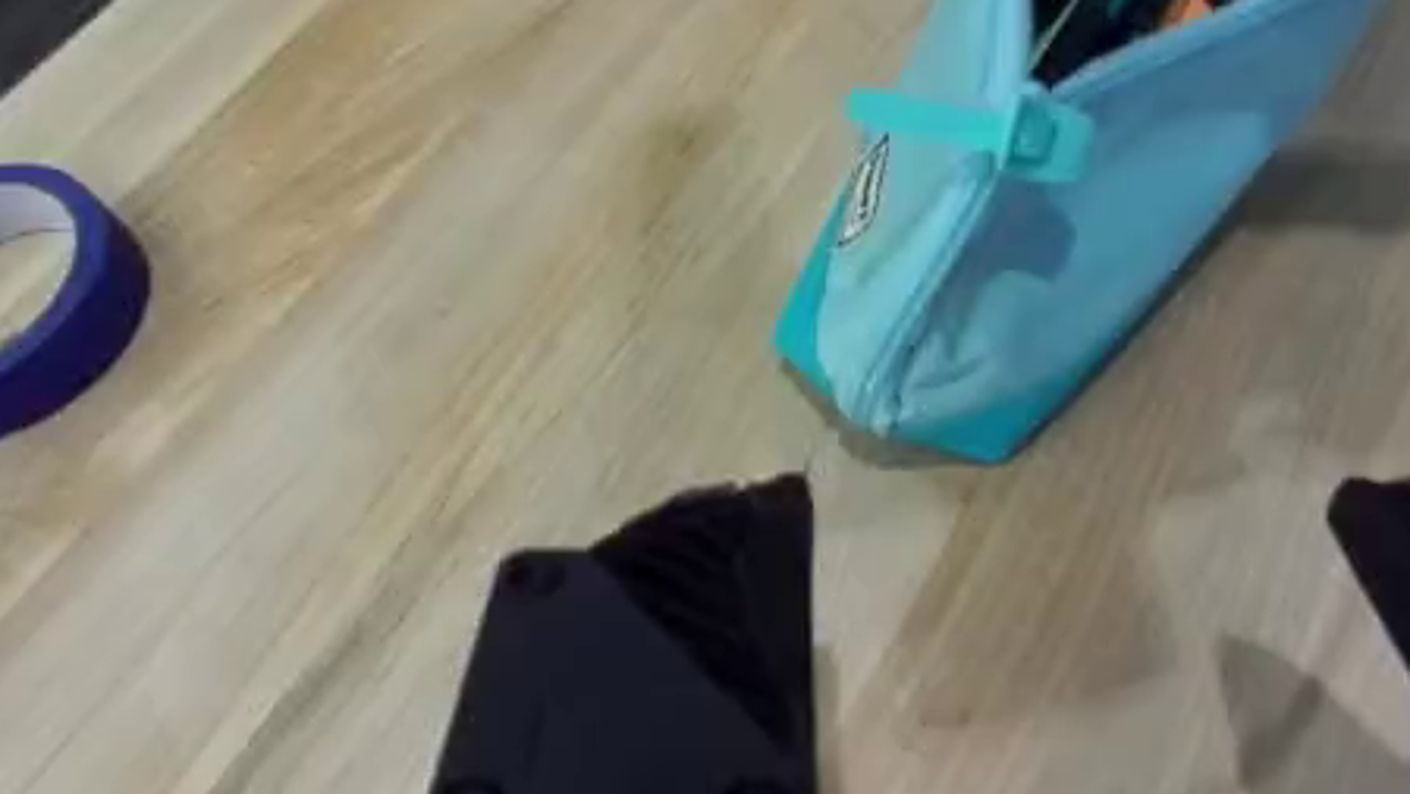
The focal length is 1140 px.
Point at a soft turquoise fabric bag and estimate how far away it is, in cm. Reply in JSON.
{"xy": [1031, 205], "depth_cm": 27.8}
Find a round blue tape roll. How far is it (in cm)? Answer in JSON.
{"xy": [4, 202], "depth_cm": 38.9}
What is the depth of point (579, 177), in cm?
39.0
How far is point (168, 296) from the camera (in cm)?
38.3
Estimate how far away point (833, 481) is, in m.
0.323
